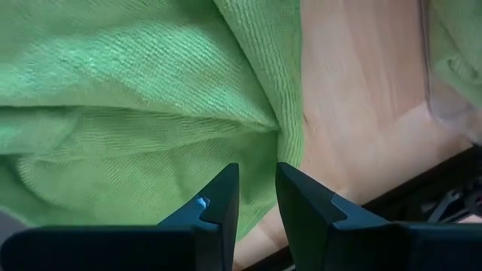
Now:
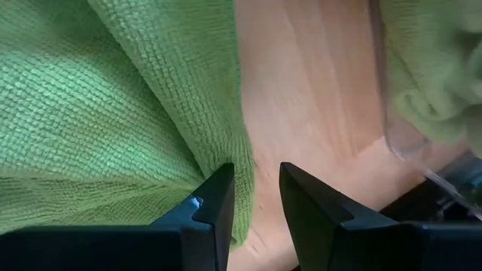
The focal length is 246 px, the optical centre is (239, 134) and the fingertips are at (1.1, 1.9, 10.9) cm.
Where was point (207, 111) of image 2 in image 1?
[280, 64]
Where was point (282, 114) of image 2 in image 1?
[332, 79]
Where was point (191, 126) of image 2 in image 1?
[267, 75]
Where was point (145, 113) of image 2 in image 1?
[235, 66]
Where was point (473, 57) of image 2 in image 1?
out of view
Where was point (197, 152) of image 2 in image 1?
[270, 96]
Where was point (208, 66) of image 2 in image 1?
[282, 30]
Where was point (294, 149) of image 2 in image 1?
[339, 109]
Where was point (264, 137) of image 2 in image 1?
[315, 97]
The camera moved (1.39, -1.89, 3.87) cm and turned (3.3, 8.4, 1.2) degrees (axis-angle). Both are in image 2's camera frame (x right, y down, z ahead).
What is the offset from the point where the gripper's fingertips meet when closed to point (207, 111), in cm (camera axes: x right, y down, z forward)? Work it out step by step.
In image 1: (280, 64)
Lens distortion: small
With the camera's turn undone = (280, 64) rotated by (-3.3, -8.4, -1.2) degrees = (242, 79)
Shift in x = 242 - 207 = 35 px
Pixels from centre = 242 - 239 = 3 px
Depth = (focal length * move right - pixels from centre * move ahead) / shift = (246 * 1.39 - 3 * 3.87) / 35 = (341.94 - 11.61) / 35 = 330.33 / 35 = 9.4 cm
Right of the camera = (x - centre x) * depth / focal length = (207 - 239) * 9.4 / 246 = -1.2 cm
Down from the camera = (y - centre y) * depth / focal length = (111 - 134) * 9.4 / 246 = -0.9 cm
From the fingertips = (right, down, depth) - fingertips = (-1.2, -0.9, 9.4) - (1.1, 1.9, 10.9) = (-2.3, -2.8, -1.5) cm
Between the fingers? no
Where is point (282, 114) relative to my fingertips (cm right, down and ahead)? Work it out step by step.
In image 1: (332, 79)
Lens distortion: small
With the camera's turn undone = (332, 79) rotated by (-3.3, -8.4, -1.2) degrees = (291, 94)
Shift in y = 94 - 114 = -20 px
Pixels from centre = 94 - 134 = -40 px
Depth = (focal length * move down - pixels from centre * move ahead) / shift = (246 * (-1.89) - (-40) * 3.87) / (-20) = (-464.94 - (-154.8)) / (-20) = -310.14 / (-20) = 15.5 cm
Right of the camera = (x - centre x) * depth / focal length = (282 - 239) * 15.5 / 246 = 2.7 cm
Down from the camera = (y - centre y) * depth / focal length = (114 - 134) * 15.5 / 246 = -1.3 cm
From the fingertips = (right, down, depth) - fingertips = (2.7, -1.3, 15.5) - (1.1, 1.9, 10.9) = (1.6, -3.2, 4.6) cm
Between the fingers? no
